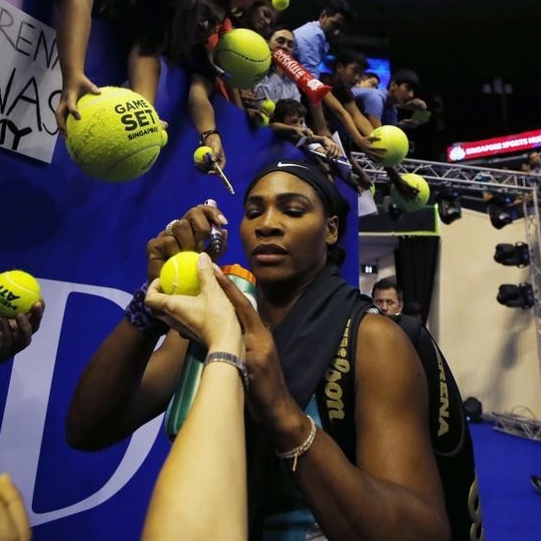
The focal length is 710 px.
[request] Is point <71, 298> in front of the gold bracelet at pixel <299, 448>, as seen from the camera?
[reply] no
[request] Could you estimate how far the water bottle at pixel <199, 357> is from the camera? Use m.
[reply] approximately 1.150m
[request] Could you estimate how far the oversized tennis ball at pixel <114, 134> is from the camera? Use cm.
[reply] approximately 153.1cm
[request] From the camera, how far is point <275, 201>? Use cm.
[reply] approximately 153.1cm
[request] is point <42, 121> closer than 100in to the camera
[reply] yes
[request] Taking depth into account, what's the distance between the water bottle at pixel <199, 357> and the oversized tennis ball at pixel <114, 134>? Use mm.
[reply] approximately 593mm
